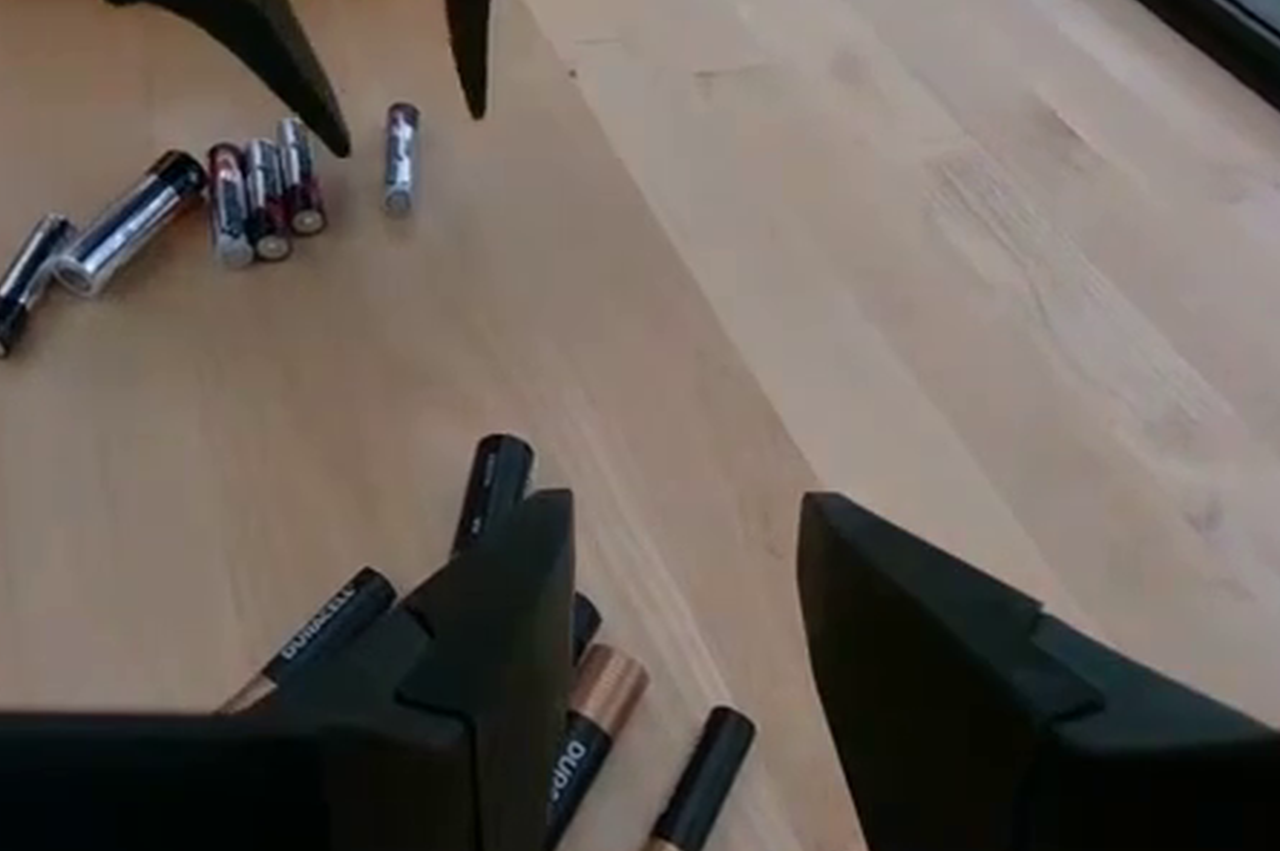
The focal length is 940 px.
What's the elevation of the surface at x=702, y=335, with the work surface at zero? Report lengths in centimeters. 0.0 cm.
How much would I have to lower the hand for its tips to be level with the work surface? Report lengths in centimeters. 9.9 cm.
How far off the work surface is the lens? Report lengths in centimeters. 19.3 cm.
